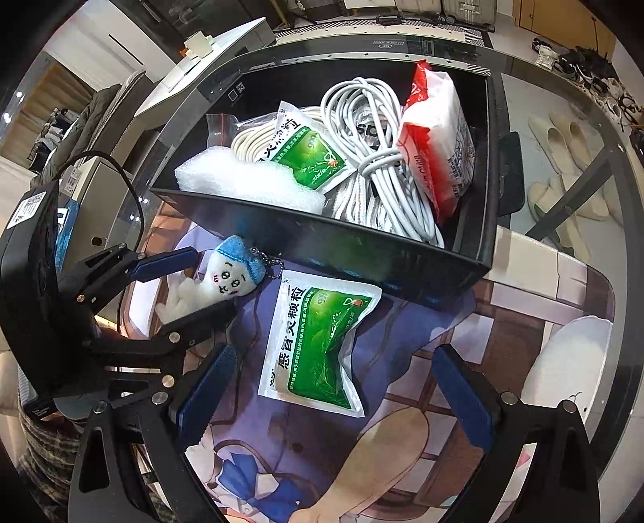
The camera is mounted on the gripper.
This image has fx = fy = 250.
<question>Check the photo: how much farther is the point at <337, 273> than the point at <459, 395>?</question>
<answer>About 0.061 meters</answer>
<question>Check the photo: how much farther is the point at <336, 420> than the point at <436, 158>?</question>
<answer>About 0.053 meters</answer>
<question>Check the photo: how much farther is the point at <323, 81> than the point at <459, 272>?</question>
<answer>About 0.054 meters</answer>
<question>How far from the camera would you say the point at <330, 182> is?</question>
<answer>About 0.137 meters</answer>
<question>How far from the point at <459, 395> is the point at <459, 272>?</question>
<answer>About 0.048 meters</answer>
<question>Estimate, in the real 3D scene, the distance from the point at <323, 81> to the point at <436, 158>.</question>
<answer>About 0.109 meters</answer>
